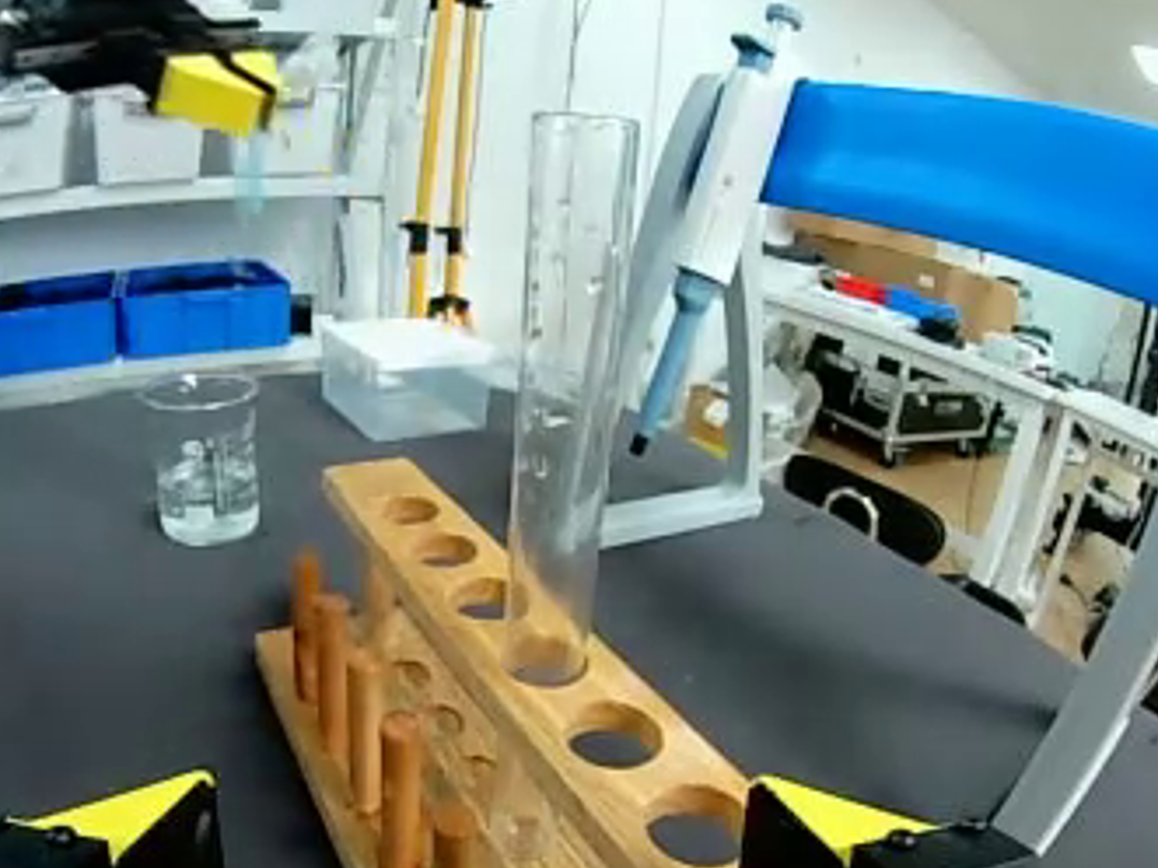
Let me know whether the tube located at [585, 155] exceeds 3cm in width. Answer yes or no.
=> No
Guess how far the tube located at [585, 155] is from the lens. Use centimeters. Reply in plain English.
=> The camera's distance to the tube located at [585, 155] comes out to 11.8cm.
